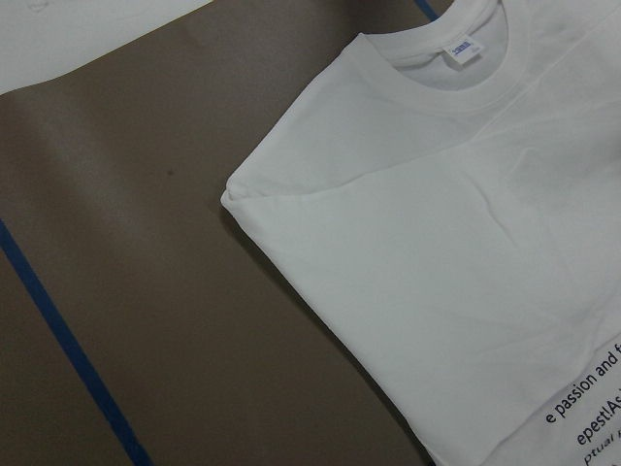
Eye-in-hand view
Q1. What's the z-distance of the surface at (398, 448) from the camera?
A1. Estimated at 31.0 cm.

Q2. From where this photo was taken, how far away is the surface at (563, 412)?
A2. The camera is 32.4 cm from the surface at (563, 412).

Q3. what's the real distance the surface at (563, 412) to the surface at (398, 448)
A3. Around 12.4 cm.

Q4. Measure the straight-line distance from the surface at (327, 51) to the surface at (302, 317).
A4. It's about 22.9 cm.

